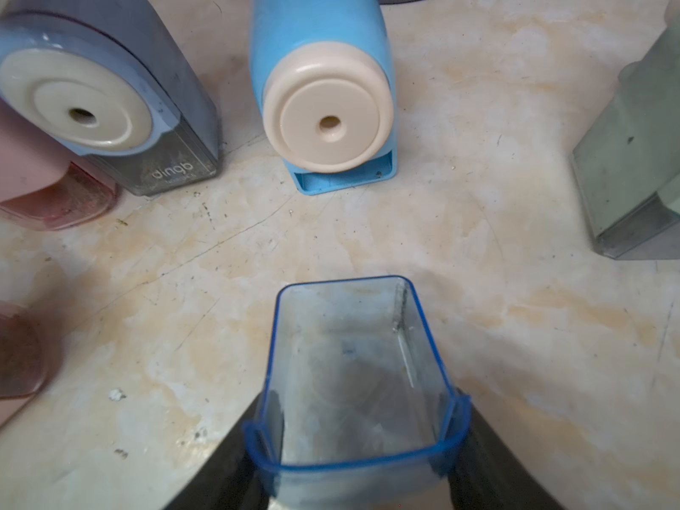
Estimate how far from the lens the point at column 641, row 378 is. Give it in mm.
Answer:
112 millimetres.
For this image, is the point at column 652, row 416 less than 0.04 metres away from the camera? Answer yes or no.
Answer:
No.
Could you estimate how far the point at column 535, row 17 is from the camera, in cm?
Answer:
19.8 centimetres.
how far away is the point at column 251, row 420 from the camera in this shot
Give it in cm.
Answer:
8.1 centimetres.
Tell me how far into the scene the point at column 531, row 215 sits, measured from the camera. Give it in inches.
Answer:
5.7 inches.
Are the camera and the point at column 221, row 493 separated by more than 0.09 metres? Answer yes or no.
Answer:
No.
